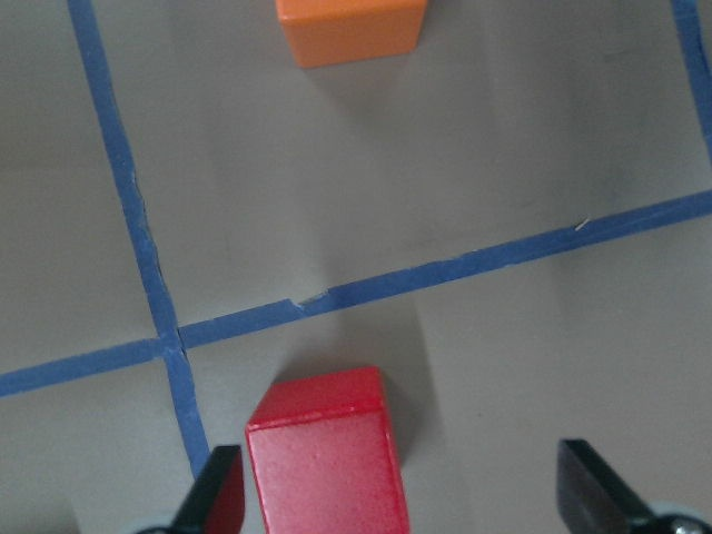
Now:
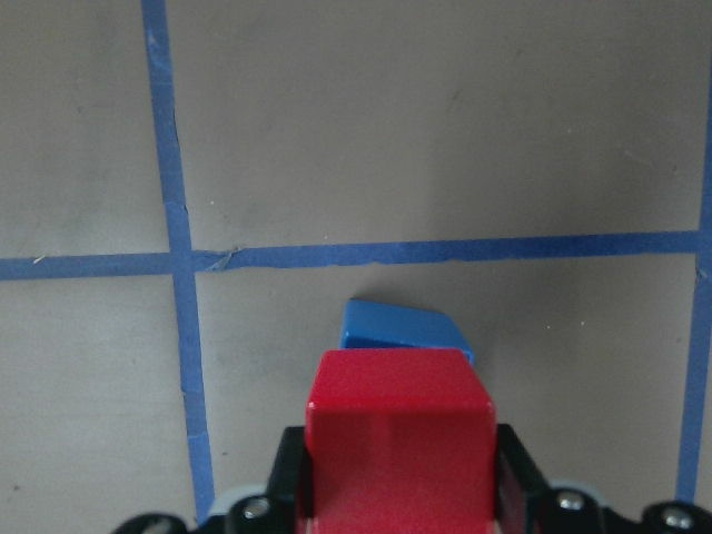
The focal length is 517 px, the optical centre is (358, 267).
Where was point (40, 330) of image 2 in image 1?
[589, 305]
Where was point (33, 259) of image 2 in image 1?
[576, 226]
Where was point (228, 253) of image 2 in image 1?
out of view
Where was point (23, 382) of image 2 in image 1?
[574, 368]
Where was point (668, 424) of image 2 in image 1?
out of view
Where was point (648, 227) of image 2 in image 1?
out of view
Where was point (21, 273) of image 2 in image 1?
[563, 245]
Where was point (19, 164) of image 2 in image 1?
[552, 127]
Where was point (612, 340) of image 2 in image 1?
out of view
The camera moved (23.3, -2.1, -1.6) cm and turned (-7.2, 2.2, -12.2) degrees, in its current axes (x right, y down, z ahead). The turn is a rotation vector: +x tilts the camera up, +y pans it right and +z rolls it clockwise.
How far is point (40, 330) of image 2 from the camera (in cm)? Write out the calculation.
Same point in image 1: (589, 305)
Lens distortion: small
Without the rotation = (589, 305) rotated by (7.2, -2.2, 12.2) degrees = (558, 285)
Shift in x = 558 - 40 = 518 px
Pixels from centre = 558 - 358 = 200 px
Depth = (focal length * move right - pixels from centre * move ahead) / shift = (517 * 23.3 - 200 * (-1.6)) / 518 = (12046.1 - (-320)) / 518 = 12366.1 / 518 = 23.9 cm
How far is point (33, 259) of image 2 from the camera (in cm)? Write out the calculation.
Same point in image 1: (576, 226)
Lens distortion: small
Without the rotation = (576, 226) rotated by (7.2, -2.2, 12.2) degrees = (566, 206)
Shift in x = 566 - 33 = 533 px
Pixels from centre = 566 - 358 = 208 px
Depth = (focal length * move right - pixels from centre * move ahead) / shift = (517 * 23.3 - 208 * (-1.6)) / 533 = (12046.1 - (-332.8)) / 533 = 12378.9 / 533 = 23.2 cm
